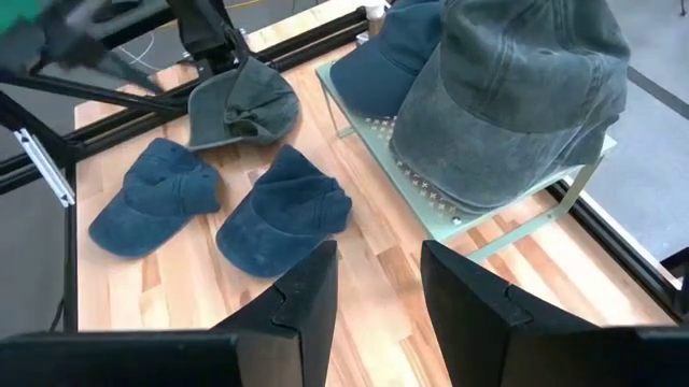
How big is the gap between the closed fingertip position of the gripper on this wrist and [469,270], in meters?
0.032

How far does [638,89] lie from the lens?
5.364 feet

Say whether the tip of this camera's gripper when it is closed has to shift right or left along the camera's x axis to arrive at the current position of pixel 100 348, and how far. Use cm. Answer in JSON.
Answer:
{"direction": "left", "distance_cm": 3.6}

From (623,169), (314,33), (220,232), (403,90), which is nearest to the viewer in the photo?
(403,90)

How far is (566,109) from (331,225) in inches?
13.12

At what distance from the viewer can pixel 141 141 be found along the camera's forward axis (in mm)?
713

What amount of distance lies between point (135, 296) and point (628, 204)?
1.644 meters

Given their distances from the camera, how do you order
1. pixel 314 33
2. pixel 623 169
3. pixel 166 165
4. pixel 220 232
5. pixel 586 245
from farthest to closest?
pixel 623 169, pixel 314 33, pixel 166 165, pixel 220 232, pixel 586 245

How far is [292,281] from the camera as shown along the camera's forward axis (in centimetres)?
7.6

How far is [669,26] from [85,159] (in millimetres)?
2603

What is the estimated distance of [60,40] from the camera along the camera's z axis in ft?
0.799

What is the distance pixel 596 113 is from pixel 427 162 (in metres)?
0.159

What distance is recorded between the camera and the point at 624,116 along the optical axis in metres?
1.567

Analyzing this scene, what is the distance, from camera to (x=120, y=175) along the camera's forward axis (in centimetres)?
67.1

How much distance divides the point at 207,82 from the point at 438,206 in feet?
1.772

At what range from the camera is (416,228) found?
52.4 cm

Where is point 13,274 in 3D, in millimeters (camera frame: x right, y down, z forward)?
(-1607, 384, 1644)

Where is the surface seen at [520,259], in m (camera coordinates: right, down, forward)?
(0.231, 0.090, 0.476)

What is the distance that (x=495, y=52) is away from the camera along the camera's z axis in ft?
0.939

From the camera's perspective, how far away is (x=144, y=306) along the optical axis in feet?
1.710

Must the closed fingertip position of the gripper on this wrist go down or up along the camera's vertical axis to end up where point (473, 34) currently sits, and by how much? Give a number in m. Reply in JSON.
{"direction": "up", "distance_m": 0.153}

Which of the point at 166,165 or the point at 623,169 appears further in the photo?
the point at 623,169

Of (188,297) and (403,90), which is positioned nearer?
(403,90)

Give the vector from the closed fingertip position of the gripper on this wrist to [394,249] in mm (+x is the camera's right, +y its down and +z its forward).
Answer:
(52, 63, 401)

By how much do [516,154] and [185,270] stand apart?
493 millimetres

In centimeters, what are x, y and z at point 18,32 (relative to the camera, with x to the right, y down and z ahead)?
(-22.0, -10.7, 22.9)

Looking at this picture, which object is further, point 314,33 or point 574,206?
point 314,33
